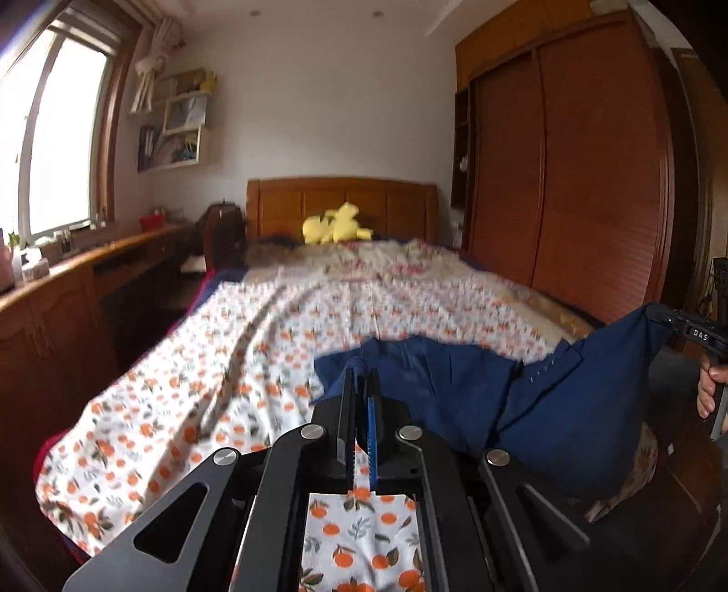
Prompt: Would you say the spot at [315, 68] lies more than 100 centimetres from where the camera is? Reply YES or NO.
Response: YES

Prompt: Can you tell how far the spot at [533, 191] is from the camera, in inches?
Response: around 45.8 inches

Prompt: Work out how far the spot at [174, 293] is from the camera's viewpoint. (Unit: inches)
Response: around 48.7 inches

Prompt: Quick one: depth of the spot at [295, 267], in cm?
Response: around 150.5 centimetres

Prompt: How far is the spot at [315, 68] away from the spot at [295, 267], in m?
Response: around 1.676 metres

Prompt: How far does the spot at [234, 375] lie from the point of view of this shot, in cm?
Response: around 57.4 centimetres

